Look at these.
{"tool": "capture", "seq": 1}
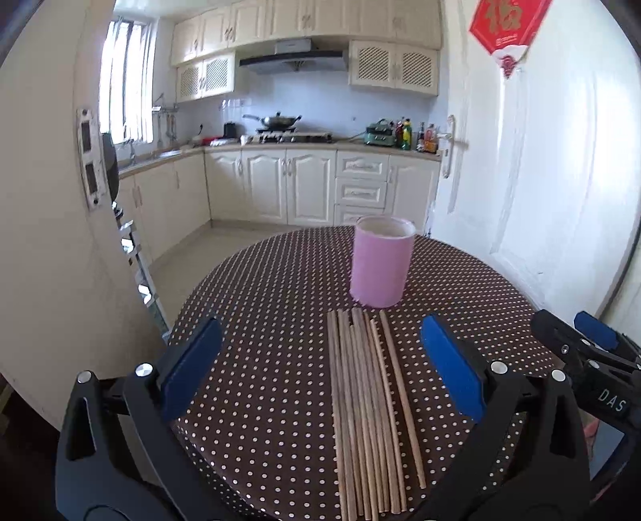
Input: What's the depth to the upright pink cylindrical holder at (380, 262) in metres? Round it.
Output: 0.30
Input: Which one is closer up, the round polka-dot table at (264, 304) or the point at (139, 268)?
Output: round polka-dot table at (264, 304)
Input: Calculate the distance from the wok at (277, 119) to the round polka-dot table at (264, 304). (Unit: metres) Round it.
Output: 2.00
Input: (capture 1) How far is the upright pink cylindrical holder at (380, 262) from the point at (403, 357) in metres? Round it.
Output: 0.12
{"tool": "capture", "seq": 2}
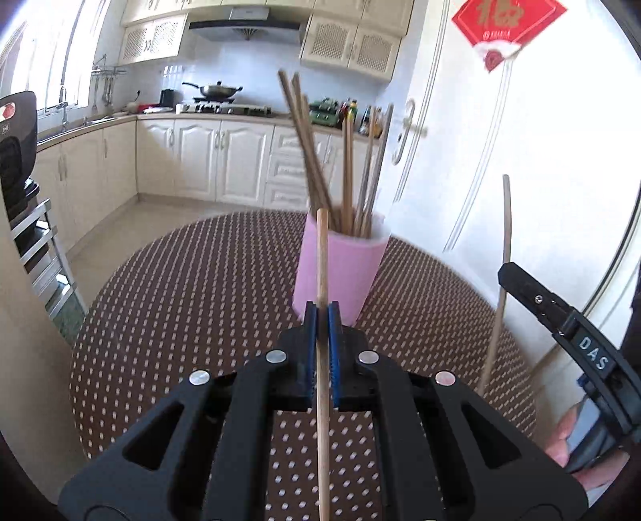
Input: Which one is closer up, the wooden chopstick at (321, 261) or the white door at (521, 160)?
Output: wooden chopstick
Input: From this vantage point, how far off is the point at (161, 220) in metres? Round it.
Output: 1.55
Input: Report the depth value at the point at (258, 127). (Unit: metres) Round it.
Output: 1.56
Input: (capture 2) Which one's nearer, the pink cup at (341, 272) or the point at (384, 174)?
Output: pink cup at (341, 272)
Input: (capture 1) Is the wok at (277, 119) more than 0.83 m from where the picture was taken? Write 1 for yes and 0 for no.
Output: 1
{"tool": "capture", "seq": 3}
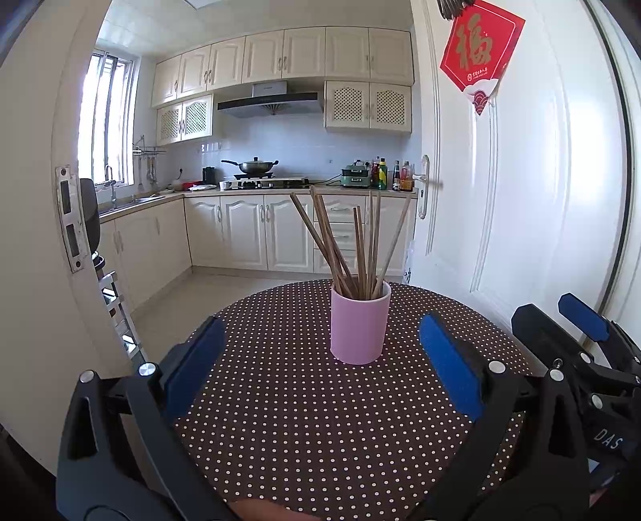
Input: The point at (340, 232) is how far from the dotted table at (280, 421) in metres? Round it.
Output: 1.75
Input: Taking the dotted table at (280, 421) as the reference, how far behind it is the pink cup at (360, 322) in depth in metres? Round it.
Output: 0.07
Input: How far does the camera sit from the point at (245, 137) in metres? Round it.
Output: 2.22
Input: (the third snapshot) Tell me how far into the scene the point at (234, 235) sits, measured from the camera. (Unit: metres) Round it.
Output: 2.01
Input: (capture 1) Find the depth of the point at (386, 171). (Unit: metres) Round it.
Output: 1.76
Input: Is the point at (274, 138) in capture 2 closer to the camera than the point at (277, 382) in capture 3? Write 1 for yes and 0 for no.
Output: 0
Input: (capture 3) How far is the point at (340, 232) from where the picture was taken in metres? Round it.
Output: 1.94
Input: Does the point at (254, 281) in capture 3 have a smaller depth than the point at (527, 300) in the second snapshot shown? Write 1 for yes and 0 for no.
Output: 0
